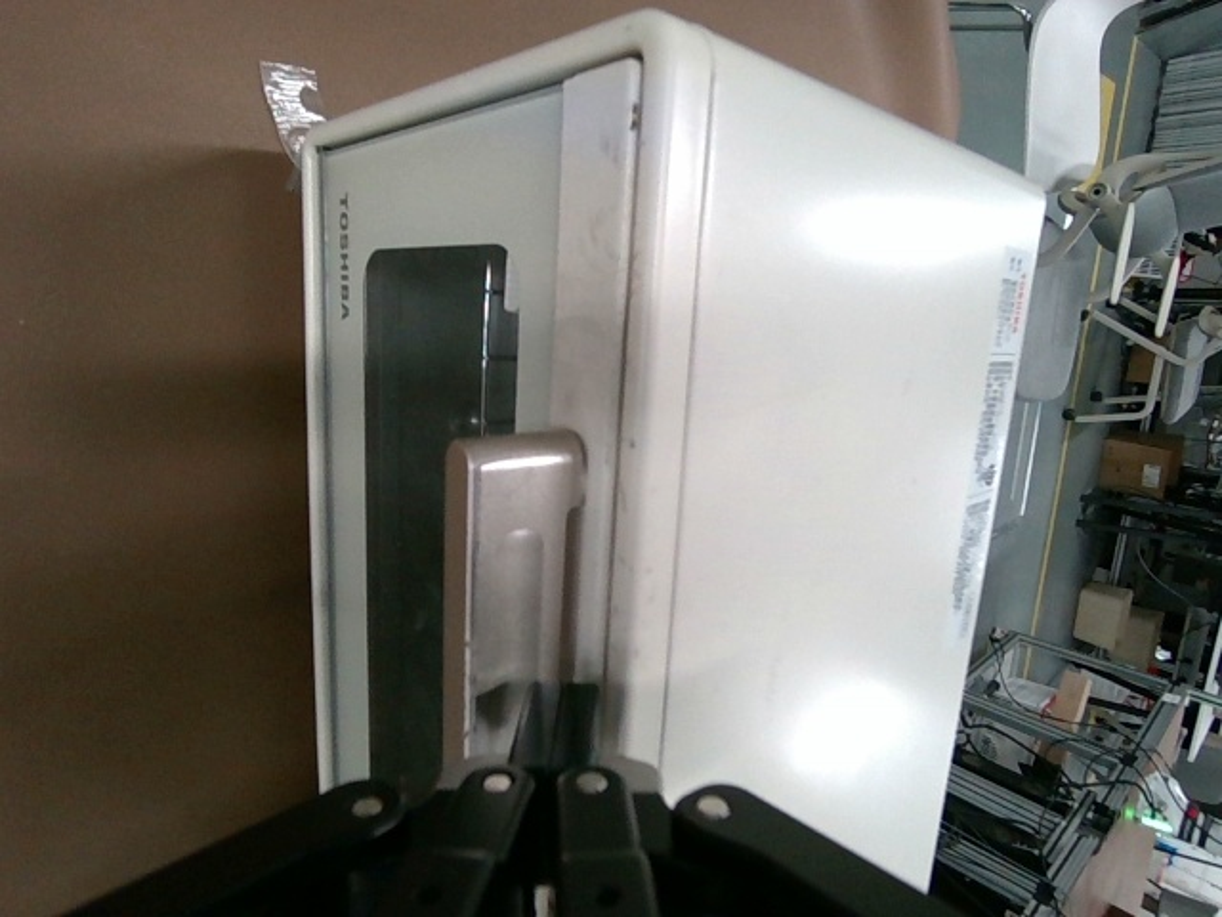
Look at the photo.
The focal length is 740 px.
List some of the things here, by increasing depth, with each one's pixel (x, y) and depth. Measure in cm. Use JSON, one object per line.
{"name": "white chair", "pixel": [1140, 205], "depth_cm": 161.5}
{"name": "metal frame", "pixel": [1068, 841], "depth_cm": 217.0}

